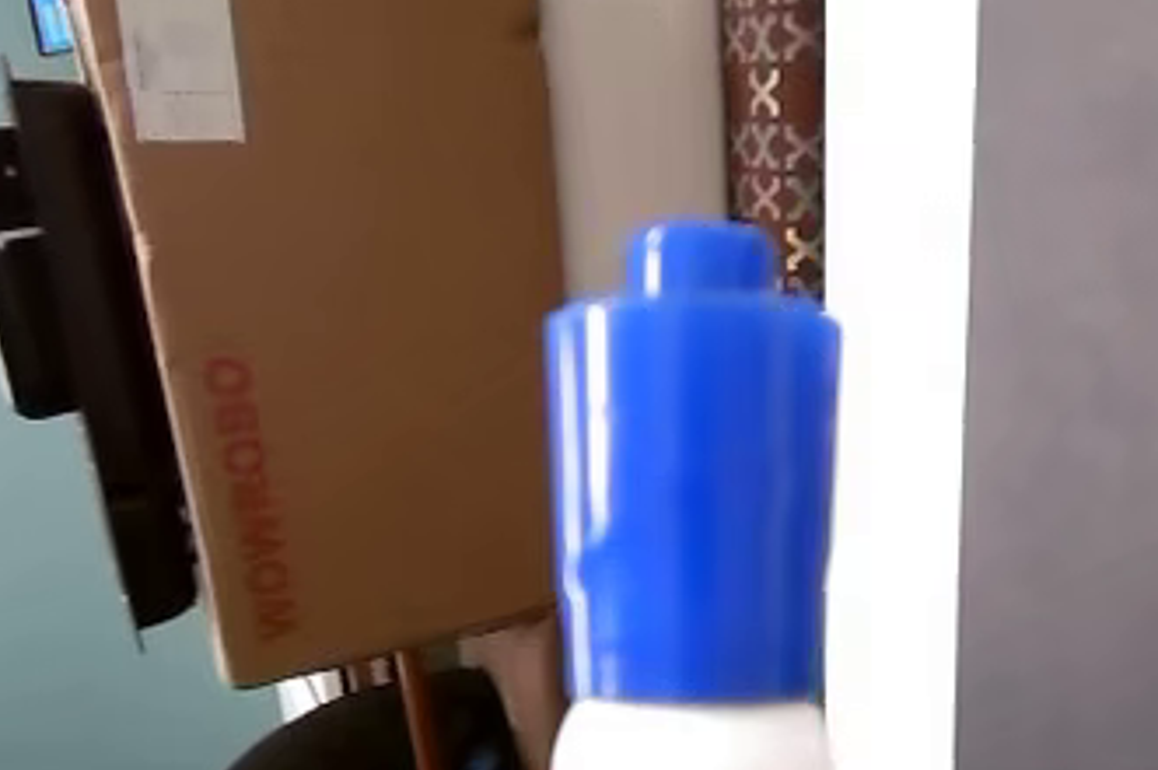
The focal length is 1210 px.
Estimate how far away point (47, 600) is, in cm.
291.4
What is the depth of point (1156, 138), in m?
0.295
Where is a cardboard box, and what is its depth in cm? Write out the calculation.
Location: (320, 96)
Edge pixels: (149, 313), (554, 219)
Size in the image = √((554 − 149)² + (313 − 219)²) = 416 px
Physical size ≈ 21.0 cm
Distance from the camera = focal length × physical size / size in the image = 1210 × 21.0 / 416 = 61.1 cm
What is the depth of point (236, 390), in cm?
62.7
